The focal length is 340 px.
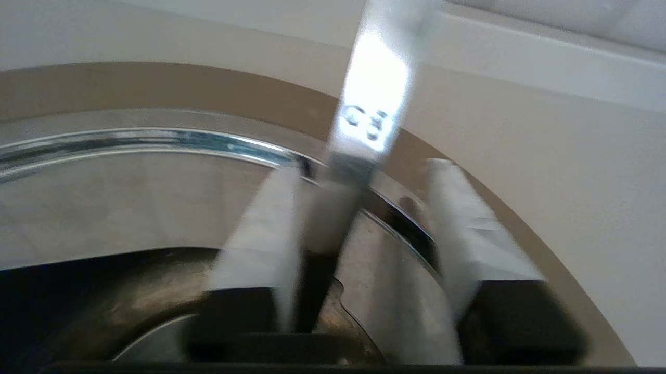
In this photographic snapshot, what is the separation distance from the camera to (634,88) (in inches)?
7.95

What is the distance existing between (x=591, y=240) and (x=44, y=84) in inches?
8.58

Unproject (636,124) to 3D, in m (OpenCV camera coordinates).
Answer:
(0.173, -0.038, 0.190)

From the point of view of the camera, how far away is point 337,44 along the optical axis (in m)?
0.18

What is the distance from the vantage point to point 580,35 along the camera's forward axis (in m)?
0.20

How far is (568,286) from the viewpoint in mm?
121

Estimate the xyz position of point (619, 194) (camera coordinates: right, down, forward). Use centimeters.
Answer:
(13.4, 0.1, 15.6)

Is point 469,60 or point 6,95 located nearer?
point 6,95

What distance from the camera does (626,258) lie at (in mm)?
139

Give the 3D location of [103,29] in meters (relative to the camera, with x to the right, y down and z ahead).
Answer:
(-0.098, -0.069, 0.143)

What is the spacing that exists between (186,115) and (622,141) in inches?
8.49

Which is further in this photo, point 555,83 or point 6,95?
point 555,83

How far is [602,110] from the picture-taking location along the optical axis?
0.19m

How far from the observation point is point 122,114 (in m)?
0.11

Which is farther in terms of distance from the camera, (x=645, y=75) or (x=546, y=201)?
(x=645, y=75)

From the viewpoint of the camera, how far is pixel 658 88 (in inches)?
8.11

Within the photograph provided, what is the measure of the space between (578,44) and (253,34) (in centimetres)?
18.0

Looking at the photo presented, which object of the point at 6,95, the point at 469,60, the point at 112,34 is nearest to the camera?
the point at 6,95

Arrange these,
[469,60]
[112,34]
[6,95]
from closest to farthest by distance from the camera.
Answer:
[6,95], [112,34], [469,60]

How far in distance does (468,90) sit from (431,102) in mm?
21

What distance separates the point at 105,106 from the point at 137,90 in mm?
13

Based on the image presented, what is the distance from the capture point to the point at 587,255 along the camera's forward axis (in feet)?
0.45

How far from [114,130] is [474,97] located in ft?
0.55
